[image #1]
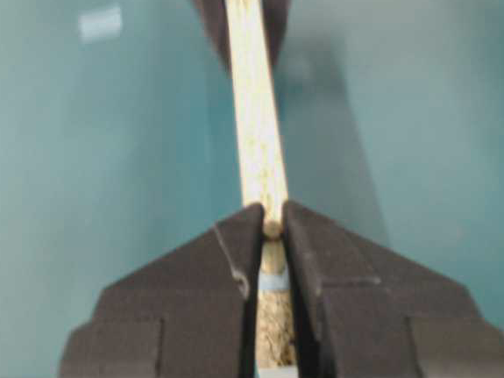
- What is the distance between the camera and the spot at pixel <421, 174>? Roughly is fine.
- About 243 mm.
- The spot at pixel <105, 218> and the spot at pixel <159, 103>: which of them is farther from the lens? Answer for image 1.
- Probably the spot at pixel <159, 103>.
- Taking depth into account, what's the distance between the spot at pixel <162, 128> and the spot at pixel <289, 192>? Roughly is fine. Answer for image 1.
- Roughly 74 mm.
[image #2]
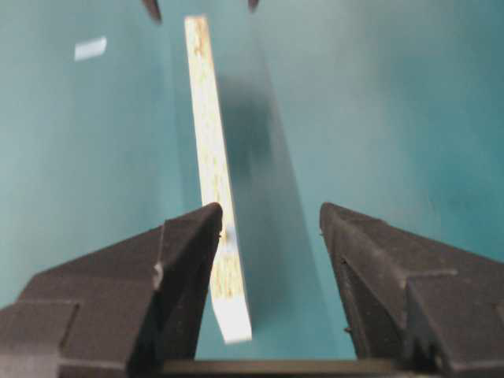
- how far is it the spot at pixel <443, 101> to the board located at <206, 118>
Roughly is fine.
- It's about 176 mm.
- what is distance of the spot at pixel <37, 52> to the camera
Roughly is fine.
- It's roughly 430 mm from the lens.
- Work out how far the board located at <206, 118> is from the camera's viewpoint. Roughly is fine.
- Depth: 291 mm.
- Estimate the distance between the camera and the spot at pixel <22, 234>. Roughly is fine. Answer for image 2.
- I'd estimate 329 mm.
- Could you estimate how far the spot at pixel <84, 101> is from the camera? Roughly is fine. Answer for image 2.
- Its depth is about 392 mm.
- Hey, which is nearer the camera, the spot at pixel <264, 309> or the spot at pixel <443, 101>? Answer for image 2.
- The nearer one is the spot at pixel <264, 309>.
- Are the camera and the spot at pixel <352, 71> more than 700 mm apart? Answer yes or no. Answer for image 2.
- No.
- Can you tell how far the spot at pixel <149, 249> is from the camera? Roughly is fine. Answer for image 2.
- Somewhere near 99 mm.
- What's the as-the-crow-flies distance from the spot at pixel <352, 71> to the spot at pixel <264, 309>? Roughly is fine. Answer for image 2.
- About 198 mm.
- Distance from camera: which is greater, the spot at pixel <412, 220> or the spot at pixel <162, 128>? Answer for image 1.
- It would be the spot at pixel <162, 128>.
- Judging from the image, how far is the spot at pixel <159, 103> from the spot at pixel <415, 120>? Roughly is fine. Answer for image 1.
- Estimated: 125 mm.
